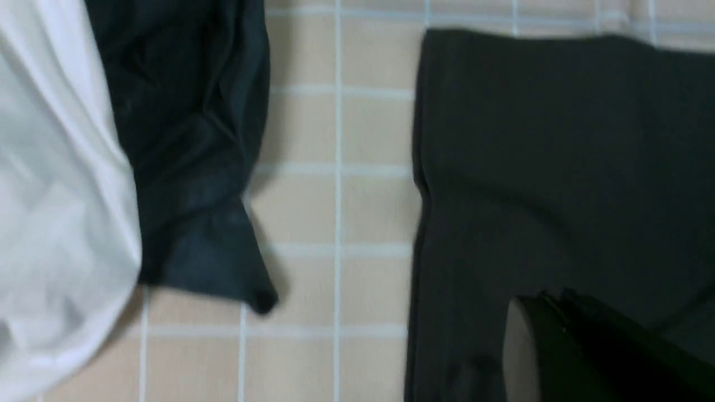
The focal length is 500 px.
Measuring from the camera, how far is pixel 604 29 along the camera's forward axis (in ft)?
0.897

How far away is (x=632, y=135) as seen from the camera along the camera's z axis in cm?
27.0

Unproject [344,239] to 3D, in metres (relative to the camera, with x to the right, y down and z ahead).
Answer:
(-0.007, 0.017, 0.258)

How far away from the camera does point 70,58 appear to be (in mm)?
199

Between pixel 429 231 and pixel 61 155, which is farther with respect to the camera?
pixel 429 231

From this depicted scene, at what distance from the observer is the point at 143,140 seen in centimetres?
23.3

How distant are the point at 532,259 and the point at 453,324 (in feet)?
0.176

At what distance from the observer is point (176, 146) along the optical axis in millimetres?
242

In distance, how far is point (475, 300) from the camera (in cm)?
26.0

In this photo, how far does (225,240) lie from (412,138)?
10.8 centimetres

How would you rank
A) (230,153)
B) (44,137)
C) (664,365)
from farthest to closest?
(230,153) → (44,137) → (664,365)

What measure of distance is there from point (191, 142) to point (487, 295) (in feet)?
0.548

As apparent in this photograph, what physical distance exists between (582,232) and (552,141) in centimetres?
5.1

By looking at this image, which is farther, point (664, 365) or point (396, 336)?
point (396, 336)

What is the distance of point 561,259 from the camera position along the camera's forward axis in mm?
264

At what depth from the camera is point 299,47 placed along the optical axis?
0.260 metres

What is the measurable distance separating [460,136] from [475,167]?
1.8 centimetres

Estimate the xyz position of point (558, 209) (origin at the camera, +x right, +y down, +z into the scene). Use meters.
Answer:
(0.105, 0.001, 0.266)

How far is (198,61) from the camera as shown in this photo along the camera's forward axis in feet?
0.792

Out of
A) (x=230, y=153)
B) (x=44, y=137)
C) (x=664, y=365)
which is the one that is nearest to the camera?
(x=664, y=365)

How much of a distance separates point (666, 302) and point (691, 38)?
14.4 cm

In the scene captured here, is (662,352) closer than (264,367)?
Yes

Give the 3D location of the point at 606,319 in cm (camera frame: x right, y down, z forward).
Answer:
(4.9, 2.2, 10.0)
